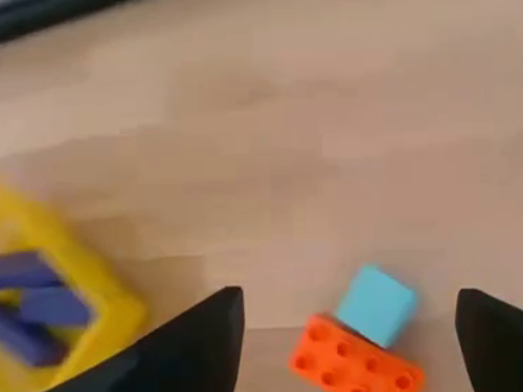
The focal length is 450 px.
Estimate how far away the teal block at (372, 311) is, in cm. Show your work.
True size: about 3.1 cm
Opposite edges: (359, 332), (394, 279)
Size in the image = sqrt((394 - 359)^2 + (332 - 279)^2) = 64 px
Depth = focal length * true size / size in the image = 450 * 3.1 / 64 = 21.8 cm
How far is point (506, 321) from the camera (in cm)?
8.3
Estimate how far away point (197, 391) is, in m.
0.073
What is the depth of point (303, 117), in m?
0.272
